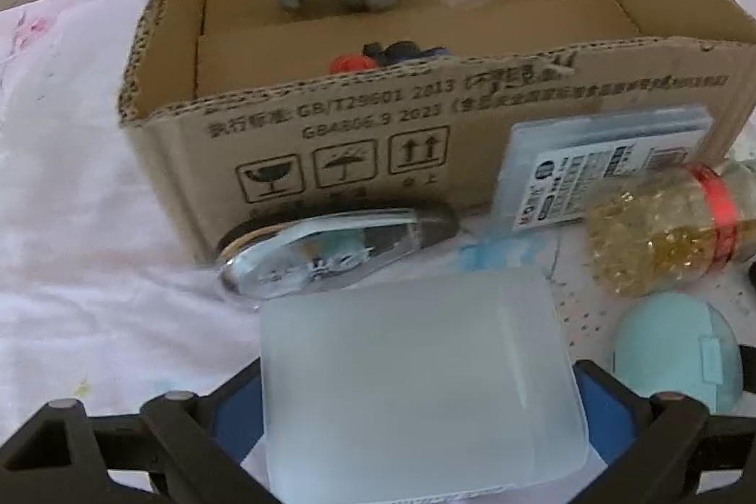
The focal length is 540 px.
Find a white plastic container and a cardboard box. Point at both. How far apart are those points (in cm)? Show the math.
White plastic container: pixel (414, 391), depth ≈ 12.5 cm
Cardboard box: pixel (234, 118), depth ≈ 13.7 cm
Offset in the image plane ≈ 8.5 cm
Depth offset = 13.7 - 12.5 = 1.2 cm
Distance = √(offset in the image plane² + depth offset²) = √(8.5² + 1.2²) = 8.6 cm
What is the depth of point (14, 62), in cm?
25.0
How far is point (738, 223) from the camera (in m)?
0.17
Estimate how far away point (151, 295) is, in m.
0.18
